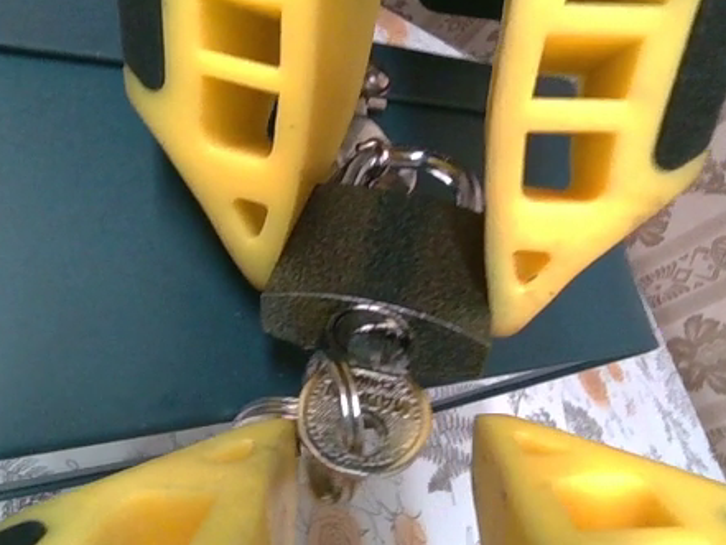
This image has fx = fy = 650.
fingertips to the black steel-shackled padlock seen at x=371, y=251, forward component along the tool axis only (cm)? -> 0.7cm from the fingertips.
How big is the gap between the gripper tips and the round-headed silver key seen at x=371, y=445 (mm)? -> approx 7mm
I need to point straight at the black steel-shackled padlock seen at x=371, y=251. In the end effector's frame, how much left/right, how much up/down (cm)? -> It's 0.2cm left and 2.9cm up in the gripper's frame.
